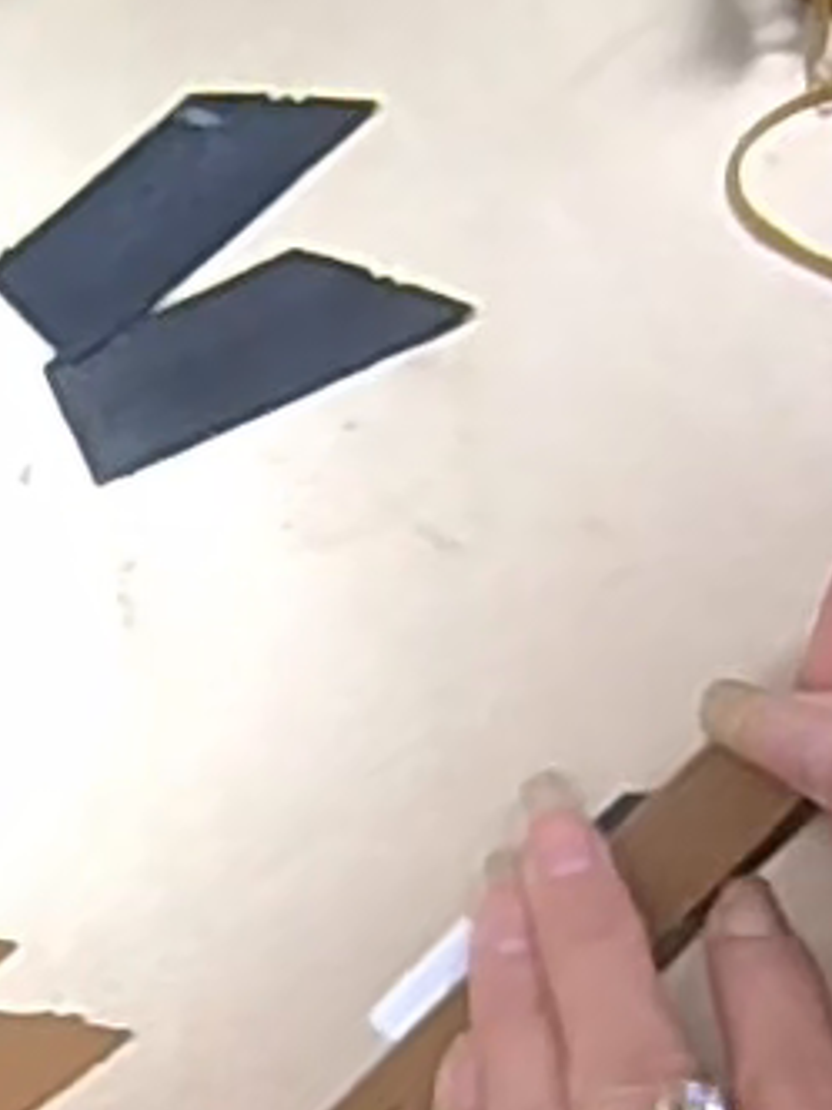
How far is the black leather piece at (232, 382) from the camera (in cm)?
33.7
